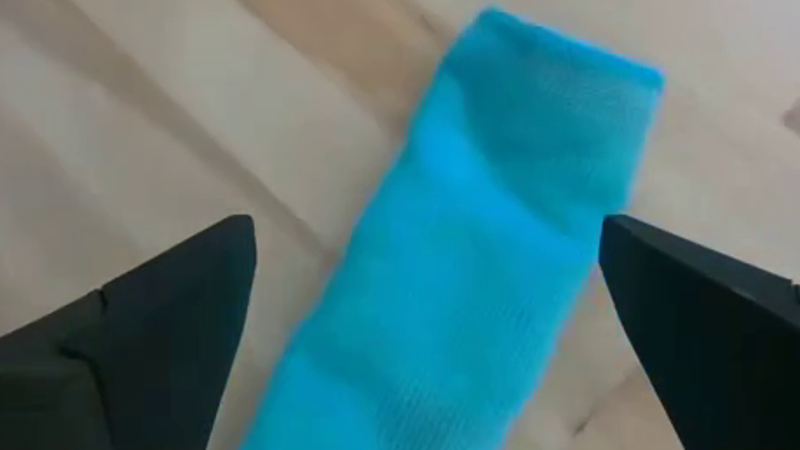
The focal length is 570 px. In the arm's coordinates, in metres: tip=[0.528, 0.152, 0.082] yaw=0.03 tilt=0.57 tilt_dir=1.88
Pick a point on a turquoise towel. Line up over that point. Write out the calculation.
Turquoise towel: pixel (490, 224)
Going straight down, the gripper lands at: (468, 248)
Offset right in the image ≈ 0.007 m
Offset up in the image ≈ 0.009 m
Image right, in the arm's axes = (cos(yaw), sin(yaw)) = (cos(0.03), sin(0.03)) = (1.000, 0.030)
Image up, in the arm's axes = (-sin(yaw), cos(yaw)) = (-0.030, 1.000)
Move = offset right · image right + offset up · image up = 0.007 · (1.000, 0.030) + 0.009 · (-0.030, 1.000) = (0.007, 0.009) m
Goal = tip + move = (0.528, 0.152) + (0.007, 0.009) = (0.535, 0.161) m
Distance to move = √(0.007² + 0.009²) = 0.011 m
Lined up before the move (within 0.02 m)? 0.011 < 0.02, so yes
